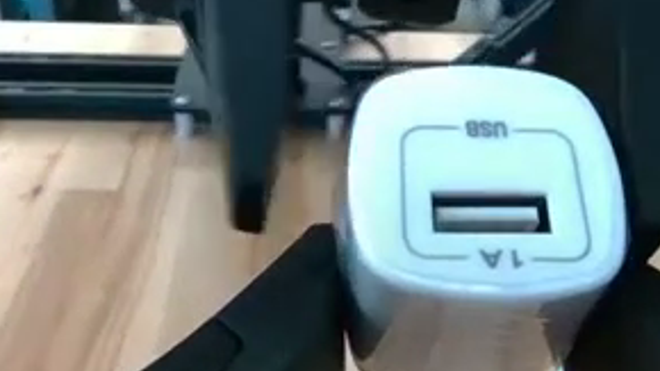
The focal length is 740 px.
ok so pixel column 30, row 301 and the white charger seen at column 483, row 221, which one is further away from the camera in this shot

pixel column 30, row 301

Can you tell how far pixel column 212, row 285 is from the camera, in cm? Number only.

40.7

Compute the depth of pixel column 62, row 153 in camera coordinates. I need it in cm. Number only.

51.8

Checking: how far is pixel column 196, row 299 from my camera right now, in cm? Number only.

39.6

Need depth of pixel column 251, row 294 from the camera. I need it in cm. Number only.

8.3

